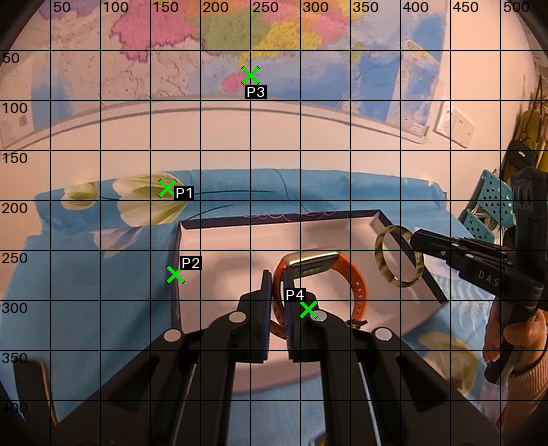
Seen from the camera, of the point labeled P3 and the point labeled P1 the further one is the point labeled P1.
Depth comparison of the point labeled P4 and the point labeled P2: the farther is the point labeled P2.
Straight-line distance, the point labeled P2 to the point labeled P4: 14.6 centimetres.
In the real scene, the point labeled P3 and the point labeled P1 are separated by 19.6 centimetres, point to point.
